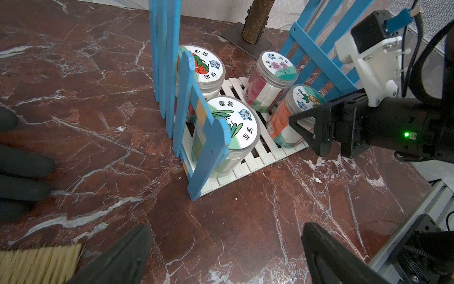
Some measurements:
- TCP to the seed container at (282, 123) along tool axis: 20.9 cm.
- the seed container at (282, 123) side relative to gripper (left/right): Right.
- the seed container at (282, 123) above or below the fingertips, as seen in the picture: Above.
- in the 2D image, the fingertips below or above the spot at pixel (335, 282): Above.
